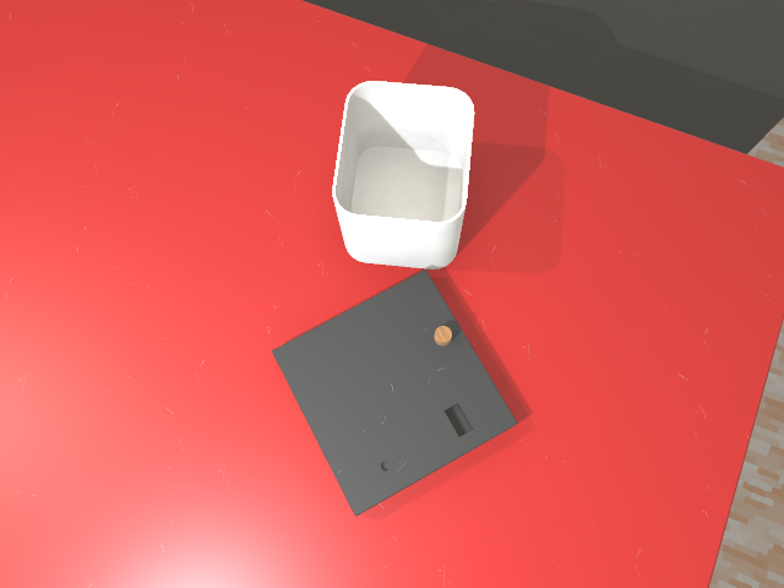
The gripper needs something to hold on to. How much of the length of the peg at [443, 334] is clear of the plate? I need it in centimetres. 1.2
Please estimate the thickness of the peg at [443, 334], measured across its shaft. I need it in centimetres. 1.4
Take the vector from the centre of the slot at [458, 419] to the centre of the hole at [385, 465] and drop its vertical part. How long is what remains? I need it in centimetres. 6.7
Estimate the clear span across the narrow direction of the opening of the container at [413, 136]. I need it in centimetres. 9.6
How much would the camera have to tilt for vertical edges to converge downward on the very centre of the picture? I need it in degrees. 17
